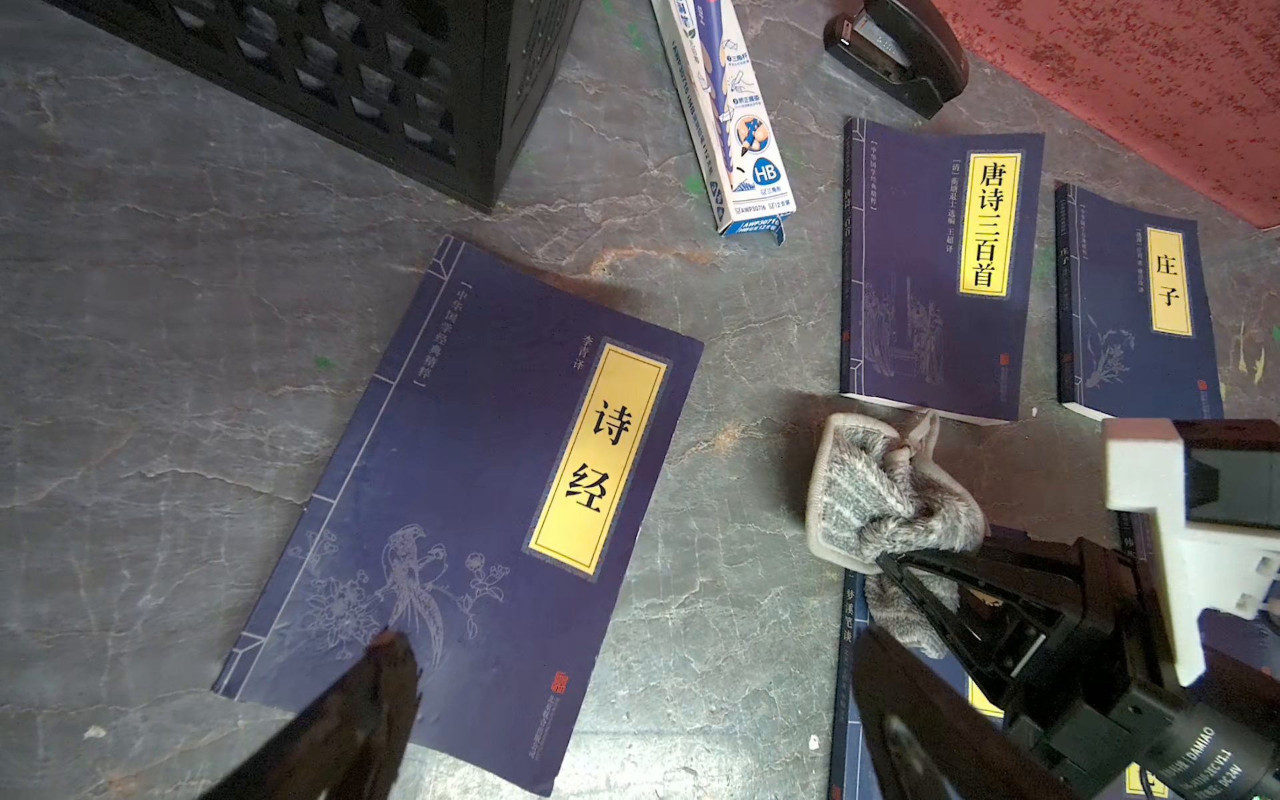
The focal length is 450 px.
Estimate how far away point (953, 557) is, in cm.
22.8
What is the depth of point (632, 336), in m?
0.210
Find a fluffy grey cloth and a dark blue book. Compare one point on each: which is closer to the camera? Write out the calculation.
Fluffy grey cloth: at (886, 492), depth ≈ 23.5 cm
Dark blue book: at (478, 484), depth ≈ 19.2 cm
Compare the depths: 19.2 < 23.5
Answer: dark blue book
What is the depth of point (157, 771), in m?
0.159
